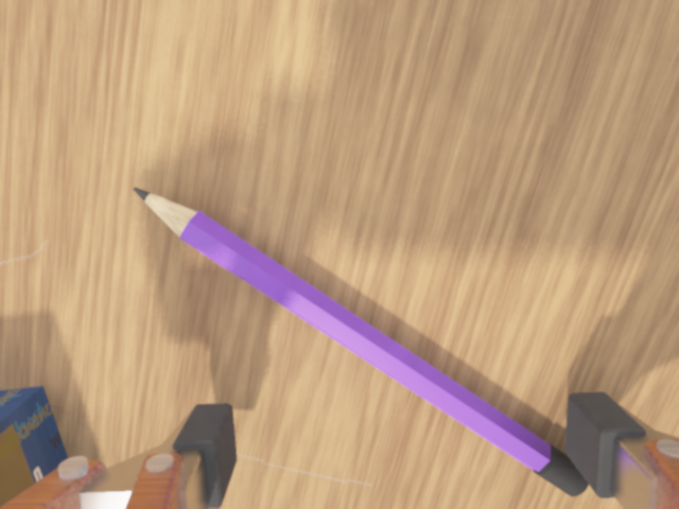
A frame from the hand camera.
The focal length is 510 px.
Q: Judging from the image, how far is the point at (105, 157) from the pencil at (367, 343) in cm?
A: About 6.7 cm, straight-line.
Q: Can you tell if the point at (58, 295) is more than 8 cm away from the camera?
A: Yes
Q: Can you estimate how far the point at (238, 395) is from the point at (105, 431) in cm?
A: That's roughly 3.5 cm.
